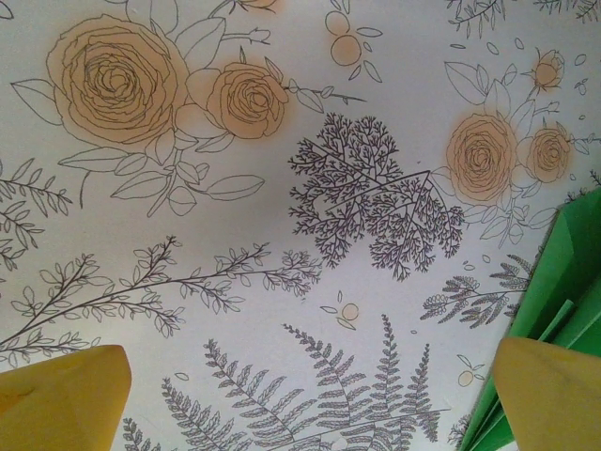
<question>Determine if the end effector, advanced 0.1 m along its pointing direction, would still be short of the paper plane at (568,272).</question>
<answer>no</answer>
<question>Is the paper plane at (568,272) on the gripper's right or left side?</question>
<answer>right</answer>
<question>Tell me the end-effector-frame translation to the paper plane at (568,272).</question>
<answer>right by 0.131 m; down by 0.029 m; forward by 0.084 m</answer>
